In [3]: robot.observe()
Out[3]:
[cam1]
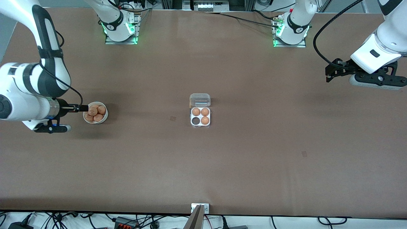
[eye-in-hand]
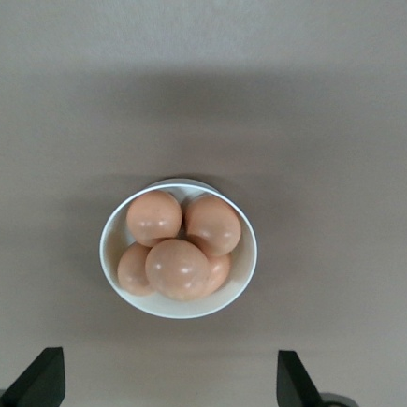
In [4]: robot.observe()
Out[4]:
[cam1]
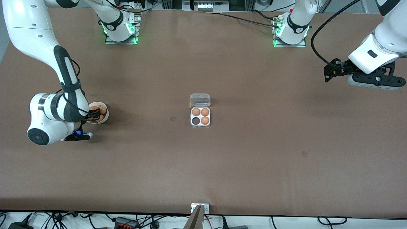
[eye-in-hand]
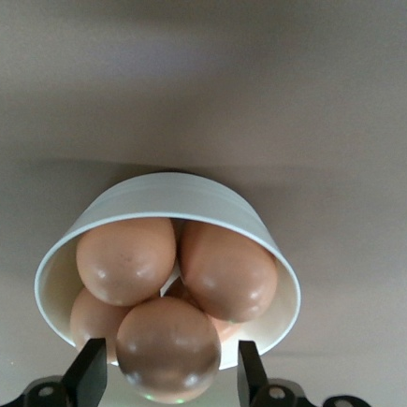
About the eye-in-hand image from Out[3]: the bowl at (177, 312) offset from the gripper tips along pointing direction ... 13.4 cm
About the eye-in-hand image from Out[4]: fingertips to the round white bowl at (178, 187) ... 7.7 cm
